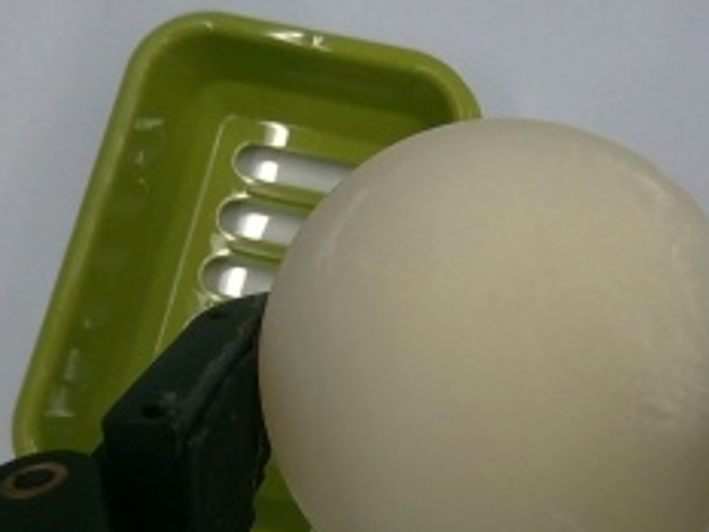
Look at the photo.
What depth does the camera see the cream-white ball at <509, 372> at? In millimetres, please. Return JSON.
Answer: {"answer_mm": 73}
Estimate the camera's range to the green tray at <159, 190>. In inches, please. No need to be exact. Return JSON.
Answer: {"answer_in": 7}
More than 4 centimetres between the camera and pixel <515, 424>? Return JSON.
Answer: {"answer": true}
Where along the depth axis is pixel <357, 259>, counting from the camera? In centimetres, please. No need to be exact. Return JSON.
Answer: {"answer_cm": 8}
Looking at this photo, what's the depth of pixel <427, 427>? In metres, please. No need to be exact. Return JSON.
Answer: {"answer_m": 0.08}
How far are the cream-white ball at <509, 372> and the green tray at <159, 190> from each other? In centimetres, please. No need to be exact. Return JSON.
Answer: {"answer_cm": 14}
